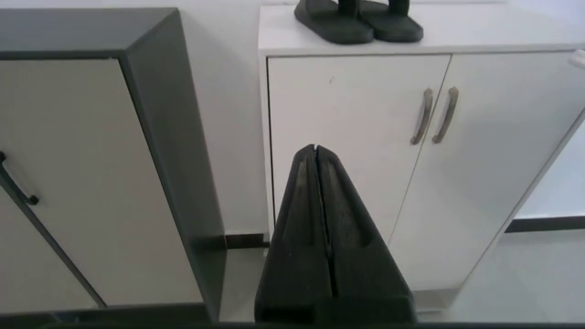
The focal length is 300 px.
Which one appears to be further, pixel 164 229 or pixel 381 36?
pixel 164 229

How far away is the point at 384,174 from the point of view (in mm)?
541

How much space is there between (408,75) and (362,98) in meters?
0.073

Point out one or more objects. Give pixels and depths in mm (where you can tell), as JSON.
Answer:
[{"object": "cabinets", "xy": [194, 219]}, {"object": "handles", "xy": [427, 113], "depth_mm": 470}]

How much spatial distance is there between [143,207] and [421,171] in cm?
52.3

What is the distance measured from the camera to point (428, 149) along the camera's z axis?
1.676ft

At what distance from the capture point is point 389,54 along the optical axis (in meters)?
0.427

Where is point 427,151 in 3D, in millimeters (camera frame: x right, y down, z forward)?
(234, -30, 515)

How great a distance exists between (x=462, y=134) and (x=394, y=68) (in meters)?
0.174

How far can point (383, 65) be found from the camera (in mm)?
434

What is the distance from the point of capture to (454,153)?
51.8 cm

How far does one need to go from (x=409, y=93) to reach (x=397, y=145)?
0.091 metres

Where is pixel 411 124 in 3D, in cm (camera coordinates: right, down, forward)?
(19.5, -7.2, 48.5)

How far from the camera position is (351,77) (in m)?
0.442

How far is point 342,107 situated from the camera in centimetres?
46.6

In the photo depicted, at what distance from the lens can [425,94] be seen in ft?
1.498
